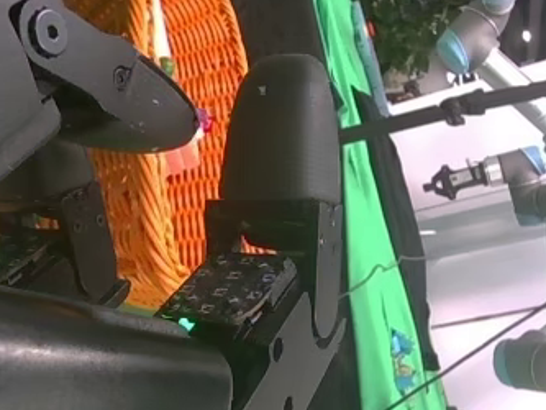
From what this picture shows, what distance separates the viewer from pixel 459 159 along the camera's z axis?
2.06 metres

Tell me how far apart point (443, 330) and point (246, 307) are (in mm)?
1935

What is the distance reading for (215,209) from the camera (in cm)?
13.6

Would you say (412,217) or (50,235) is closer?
(50,235)

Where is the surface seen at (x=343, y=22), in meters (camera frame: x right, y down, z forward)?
(0.162, -0.424, 1.495)

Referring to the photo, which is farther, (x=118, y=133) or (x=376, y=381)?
(x=376, y=381)

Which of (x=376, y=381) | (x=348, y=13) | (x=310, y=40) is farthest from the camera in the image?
(x=348, y=13)

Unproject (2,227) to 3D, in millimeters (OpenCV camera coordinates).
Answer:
(-62, 5, 144)

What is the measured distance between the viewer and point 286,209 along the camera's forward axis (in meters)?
0.13

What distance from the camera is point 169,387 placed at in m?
0.08

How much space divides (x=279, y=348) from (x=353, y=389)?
0.77 metres

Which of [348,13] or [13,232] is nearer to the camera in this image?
[13,232]

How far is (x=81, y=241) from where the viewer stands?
14.2cm

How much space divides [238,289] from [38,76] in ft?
0.17

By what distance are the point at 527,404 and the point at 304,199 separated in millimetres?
1988

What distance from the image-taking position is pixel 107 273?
151mm

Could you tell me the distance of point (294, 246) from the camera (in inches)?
5.13

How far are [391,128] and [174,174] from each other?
51.5cm

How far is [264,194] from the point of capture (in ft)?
0.42

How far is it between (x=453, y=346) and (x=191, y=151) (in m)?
1.64

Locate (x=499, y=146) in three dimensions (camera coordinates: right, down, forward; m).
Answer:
(0.702, -0.181, 2.030)

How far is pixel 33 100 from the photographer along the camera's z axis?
9.4cm

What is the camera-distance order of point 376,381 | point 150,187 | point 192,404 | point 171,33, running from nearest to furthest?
point 192,404 → point 150,187 → point 171,33 → point 376,381
